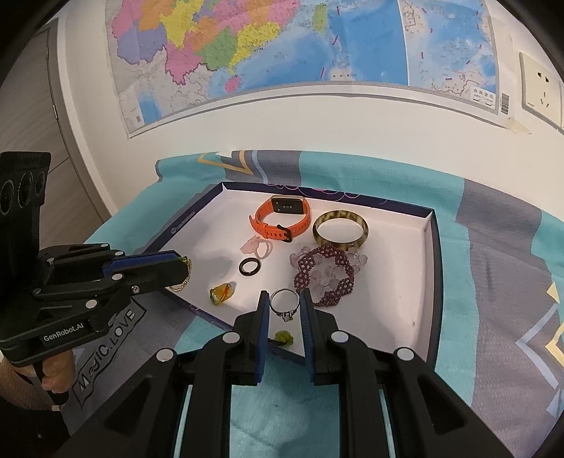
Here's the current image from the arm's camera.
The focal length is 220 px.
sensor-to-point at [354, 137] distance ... 27.3 cm
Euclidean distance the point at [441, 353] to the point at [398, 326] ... 4.7 cm
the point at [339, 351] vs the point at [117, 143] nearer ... the point at [339, 351]
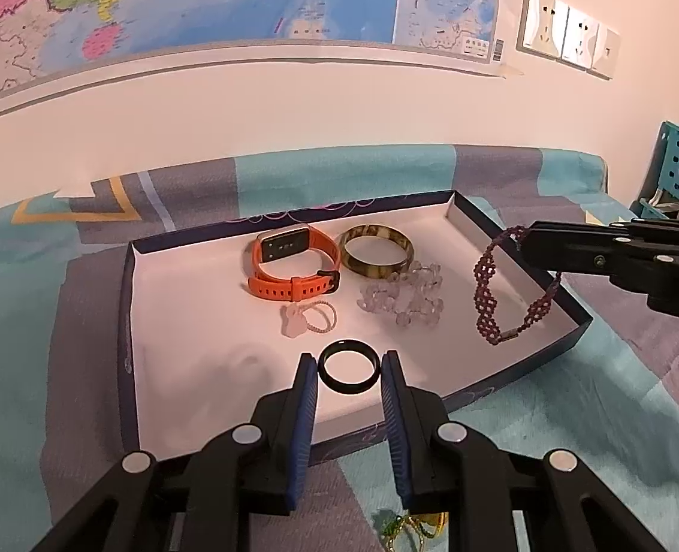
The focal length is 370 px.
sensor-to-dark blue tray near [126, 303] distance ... 20.9 cm
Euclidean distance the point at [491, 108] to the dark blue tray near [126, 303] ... 44.8 cm
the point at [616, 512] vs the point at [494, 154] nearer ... the point at [616, 512]
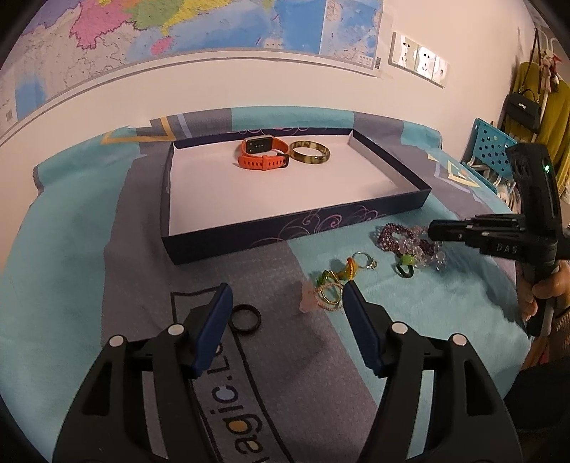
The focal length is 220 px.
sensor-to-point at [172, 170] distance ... 24.2 cm
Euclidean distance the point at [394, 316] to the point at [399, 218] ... 12.7 cm
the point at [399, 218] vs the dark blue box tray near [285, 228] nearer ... the dark blue box tray near [285, 228]
